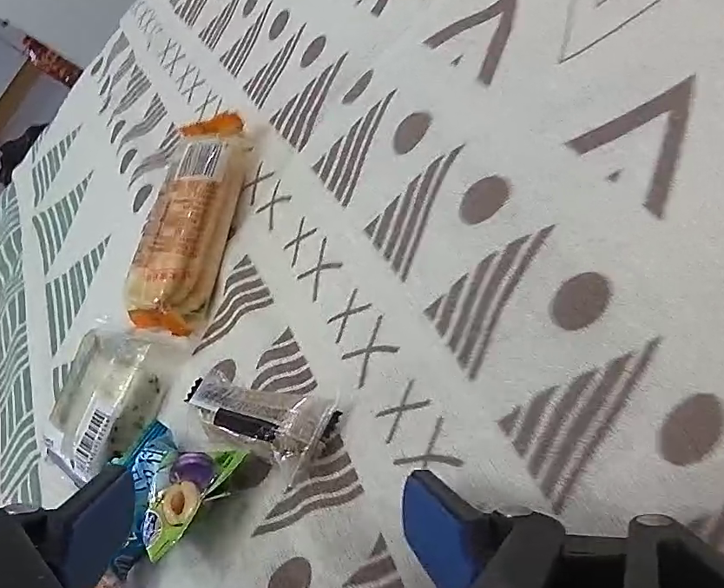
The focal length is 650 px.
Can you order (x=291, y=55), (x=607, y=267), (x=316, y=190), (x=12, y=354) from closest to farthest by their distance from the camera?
1. (x=607, y=267)
2. (x=316, y=190)
3. (x=291, y=55)
4. (x=12, y=354)

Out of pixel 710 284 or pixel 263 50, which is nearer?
pixel 710 284

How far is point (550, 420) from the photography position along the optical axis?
0.507 ft

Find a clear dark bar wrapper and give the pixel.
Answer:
(261, 416)

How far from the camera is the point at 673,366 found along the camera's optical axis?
0.14 meters

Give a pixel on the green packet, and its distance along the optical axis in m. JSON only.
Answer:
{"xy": [187, 503], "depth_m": 0.201}

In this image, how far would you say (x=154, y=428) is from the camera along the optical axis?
0.24 metres

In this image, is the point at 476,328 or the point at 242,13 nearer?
the point at 476,328

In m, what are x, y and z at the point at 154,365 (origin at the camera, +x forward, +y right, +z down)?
(0.265, -0.088, 0.030)

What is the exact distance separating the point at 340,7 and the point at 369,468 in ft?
0.69

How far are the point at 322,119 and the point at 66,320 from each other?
0.20m

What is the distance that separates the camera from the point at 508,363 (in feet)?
0.56

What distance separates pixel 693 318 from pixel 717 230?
2.3 centimetres

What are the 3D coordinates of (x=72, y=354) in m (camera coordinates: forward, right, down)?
(0.326, -0.156, 0.032)

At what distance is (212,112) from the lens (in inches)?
13.10

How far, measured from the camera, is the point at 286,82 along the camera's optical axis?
0.950ft

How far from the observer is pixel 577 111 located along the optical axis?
0.18m

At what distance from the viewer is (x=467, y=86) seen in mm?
216

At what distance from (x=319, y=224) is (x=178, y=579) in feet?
0.47
